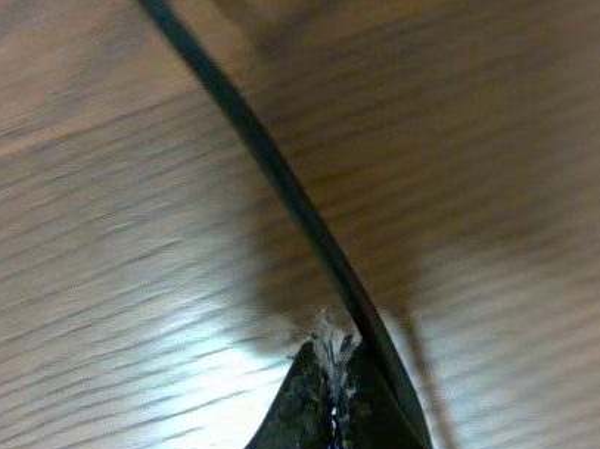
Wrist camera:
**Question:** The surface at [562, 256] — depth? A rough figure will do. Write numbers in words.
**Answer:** ten centimetres

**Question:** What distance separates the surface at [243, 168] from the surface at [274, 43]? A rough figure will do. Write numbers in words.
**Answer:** three centimetres

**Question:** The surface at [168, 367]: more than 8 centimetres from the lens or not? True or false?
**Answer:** true

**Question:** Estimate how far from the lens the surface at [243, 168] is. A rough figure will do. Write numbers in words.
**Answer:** eleven centimetres

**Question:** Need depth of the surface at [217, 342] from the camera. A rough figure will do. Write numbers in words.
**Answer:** twelve centimetres

